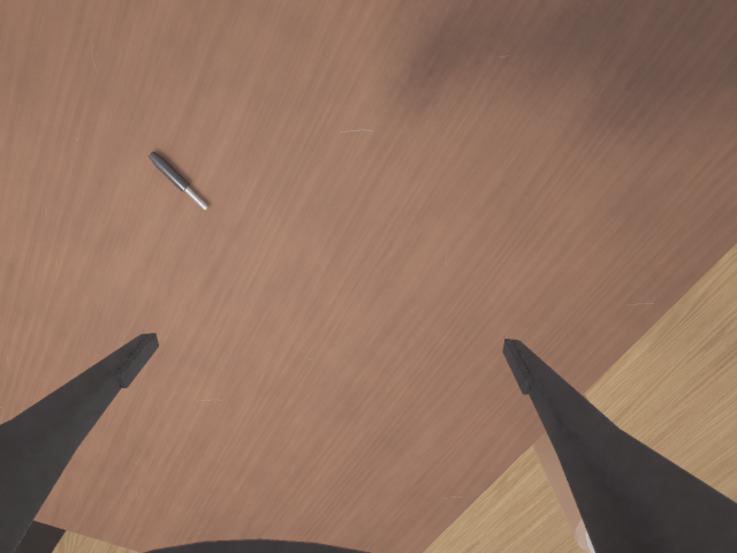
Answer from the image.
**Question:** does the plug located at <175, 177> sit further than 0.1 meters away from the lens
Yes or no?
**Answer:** yes

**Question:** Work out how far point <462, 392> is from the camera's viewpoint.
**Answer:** 0.362 meters

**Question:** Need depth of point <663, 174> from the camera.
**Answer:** 0.284 meters

